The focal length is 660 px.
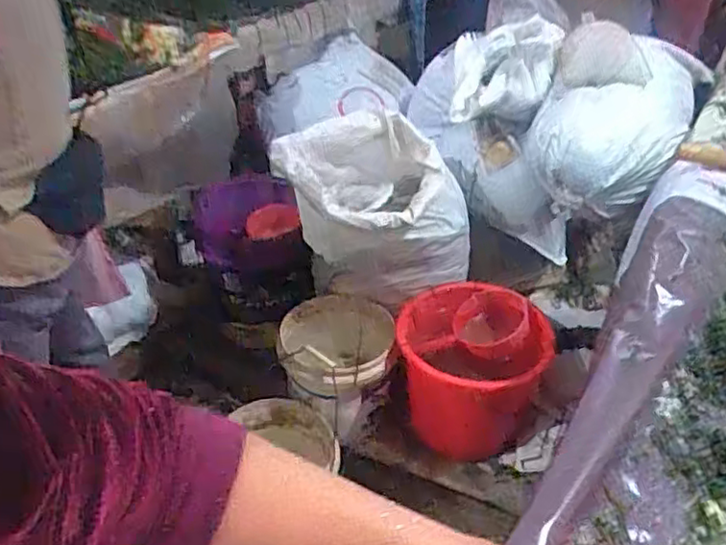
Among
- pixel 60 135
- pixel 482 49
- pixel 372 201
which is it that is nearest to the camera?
pixel 60 135

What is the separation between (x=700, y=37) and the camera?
2.453 meters

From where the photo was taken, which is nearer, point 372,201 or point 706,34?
point 372,201

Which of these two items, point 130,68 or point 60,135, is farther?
point 130,68

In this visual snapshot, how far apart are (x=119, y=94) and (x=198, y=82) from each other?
176 mm

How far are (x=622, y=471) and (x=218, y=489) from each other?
0.522 metres

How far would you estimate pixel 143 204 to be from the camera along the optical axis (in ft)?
5.684

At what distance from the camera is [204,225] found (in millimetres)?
1836

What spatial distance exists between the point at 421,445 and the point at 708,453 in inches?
34.29

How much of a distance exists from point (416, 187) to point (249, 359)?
640 mm

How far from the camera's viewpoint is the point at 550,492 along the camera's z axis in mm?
678

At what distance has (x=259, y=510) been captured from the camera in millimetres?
361

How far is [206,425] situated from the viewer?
36.9 cm

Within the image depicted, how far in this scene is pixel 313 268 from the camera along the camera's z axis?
5.086 feet

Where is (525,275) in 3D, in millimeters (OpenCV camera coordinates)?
(432, 8, 1733)

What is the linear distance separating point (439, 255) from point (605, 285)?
46.6cm

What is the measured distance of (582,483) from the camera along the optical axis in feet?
2.254

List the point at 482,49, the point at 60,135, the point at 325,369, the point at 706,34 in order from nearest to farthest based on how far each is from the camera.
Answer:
the point at 60,135
the point at 325,369
the point at 482,49
the point at 706,34

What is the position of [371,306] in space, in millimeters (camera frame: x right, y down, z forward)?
(20, 82, 1603)

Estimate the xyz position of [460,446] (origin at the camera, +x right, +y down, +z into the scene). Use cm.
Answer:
(23.1, 41.2, 153.9)

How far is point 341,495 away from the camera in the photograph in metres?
0.379

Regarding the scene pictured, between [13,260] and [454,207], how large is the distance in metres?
0.894

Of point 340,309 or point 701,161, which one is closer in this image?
point 701,161
